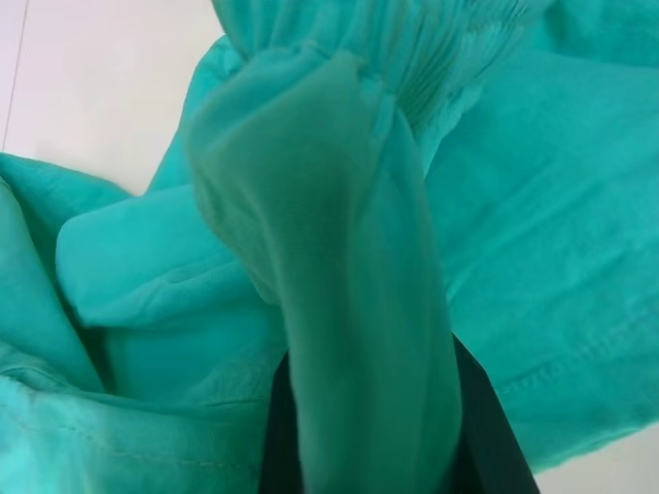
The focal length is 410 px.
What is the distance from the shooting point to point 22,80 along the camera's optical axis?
0.839ft

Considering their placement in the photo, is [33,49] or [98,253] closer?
[98,253]

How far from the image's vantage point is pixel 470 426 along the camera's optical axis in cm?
6.0

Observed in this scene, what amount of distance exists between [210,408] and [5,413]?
6.2cm

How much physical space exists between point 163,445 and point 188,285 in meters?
0.04

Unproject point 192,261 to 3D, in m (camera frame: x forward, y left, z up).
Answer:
(0.124, 0.042, -0.004)

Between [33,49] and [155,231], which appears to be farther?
[33,49]

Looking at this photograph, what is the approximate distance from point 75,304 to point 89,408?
0.180 ft

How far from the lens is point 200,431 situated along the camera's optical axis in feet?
0.28

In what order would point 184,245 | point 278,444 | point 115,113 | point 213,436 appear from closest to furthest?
point 278,444, point 213,436, point 184,245, point 115,113

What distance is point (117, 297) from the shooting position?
133 mm

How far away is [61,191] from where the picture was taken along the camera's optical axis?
18.2 cm

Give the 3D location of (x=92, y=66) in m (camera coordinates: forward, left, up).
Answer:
(0.246, 0.146, 0.112)

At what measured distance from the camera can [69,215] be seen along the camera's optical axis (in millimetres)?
179

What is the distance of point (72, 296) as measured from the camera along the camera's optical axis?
140mm

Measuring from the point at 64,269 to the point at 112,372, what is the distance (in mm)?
43

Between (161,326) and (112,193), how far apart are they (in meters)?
0.10

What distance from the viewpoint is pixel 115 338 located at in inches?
5.35

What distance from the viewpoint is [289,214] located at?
6.0 cm

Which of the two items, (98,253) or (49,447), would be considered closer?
(49,447)

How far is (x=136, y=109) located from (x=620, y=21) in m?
0.22

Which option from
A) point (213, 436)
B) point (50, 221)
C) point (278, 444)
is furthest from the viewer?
point (50, 221)

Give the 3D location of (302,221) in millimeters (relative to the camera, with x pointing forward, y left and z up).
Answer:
(60, 4, 4)
